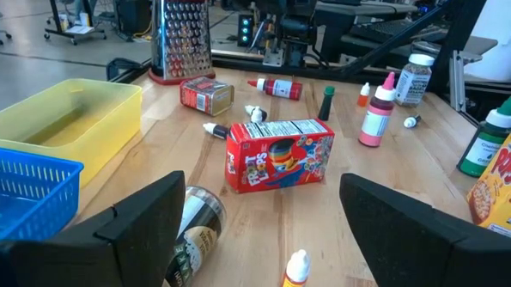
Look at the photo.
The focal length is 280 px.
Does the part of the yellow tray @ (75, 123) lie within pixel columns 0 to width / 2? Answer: yes
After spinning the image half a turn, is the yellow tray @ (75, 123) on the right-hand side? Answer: yes
